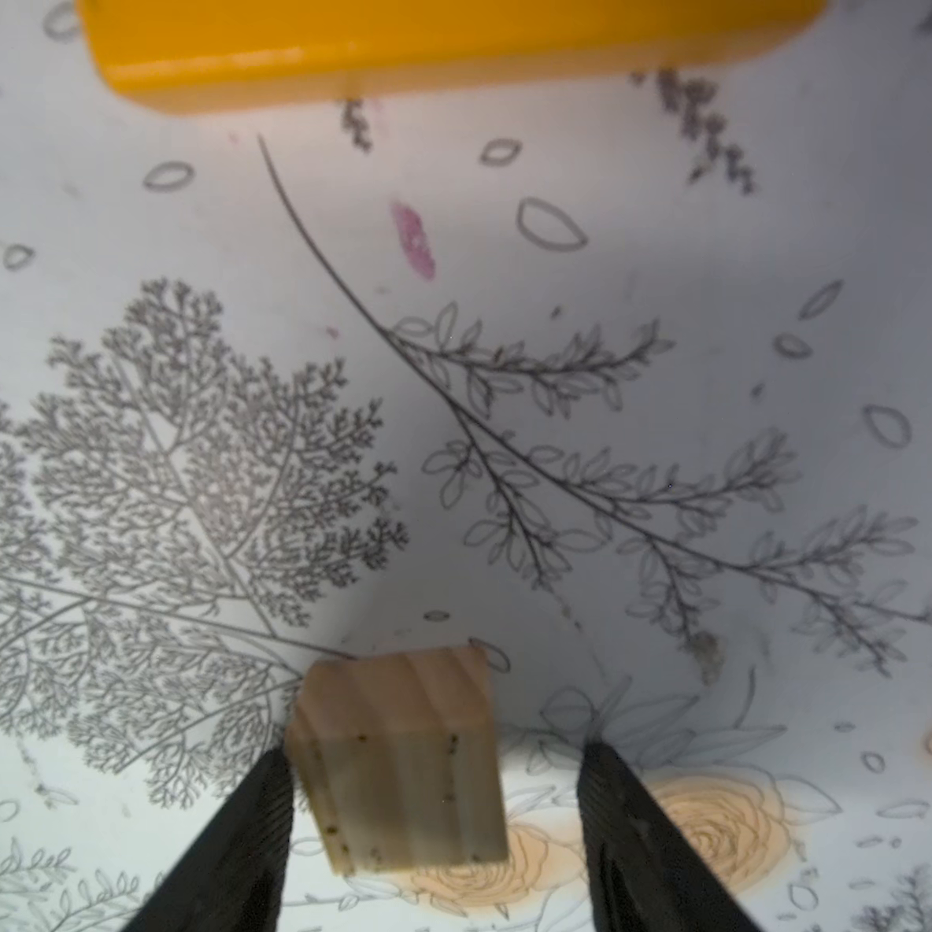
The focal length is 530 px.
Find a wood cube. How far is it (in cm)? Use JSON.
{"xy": [392, 719], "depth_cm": 7.9}
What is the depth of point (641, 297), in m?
0.064
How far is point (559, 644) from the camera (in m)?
0.085
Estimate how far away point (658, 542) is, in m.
0.077
